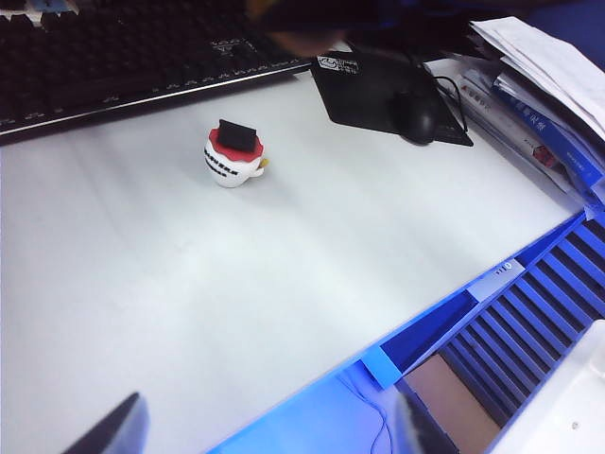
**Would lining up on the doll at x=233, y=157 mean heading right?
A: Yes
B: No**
B

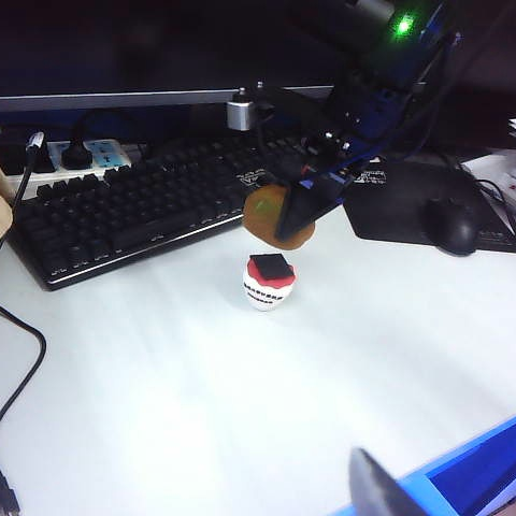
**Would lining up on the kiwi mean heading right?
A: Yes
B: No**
A

